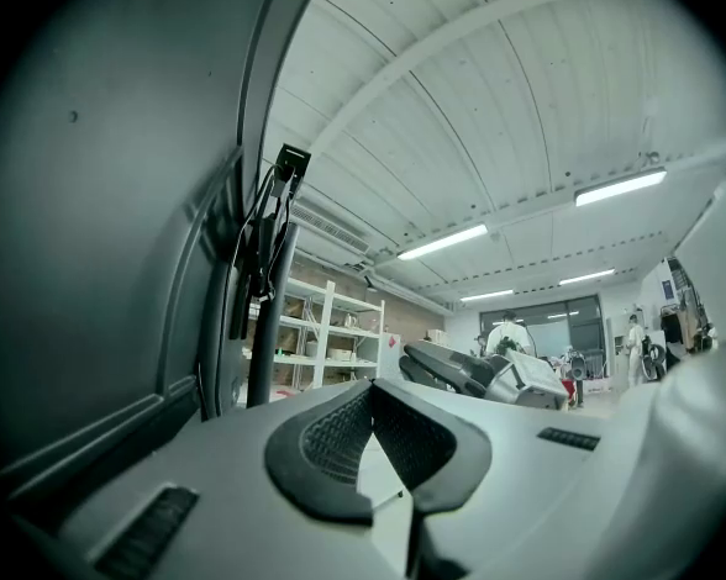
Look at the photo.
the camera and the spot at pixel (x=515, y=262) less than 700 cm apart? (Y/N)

Y.

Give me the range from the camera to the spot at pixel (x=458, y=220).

Approximately 224 cm.

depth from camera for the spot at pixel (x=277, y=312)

Close to 40 cm.

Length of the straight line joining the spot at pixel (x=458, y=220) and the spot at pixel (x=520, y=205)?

About 80 cm apart.

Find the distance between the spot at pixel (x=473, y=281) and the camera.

The spot at pixel (x=473, y=281) sits about 385 cm away.

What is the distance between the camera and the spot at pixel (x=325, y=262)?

That's 295 cm.

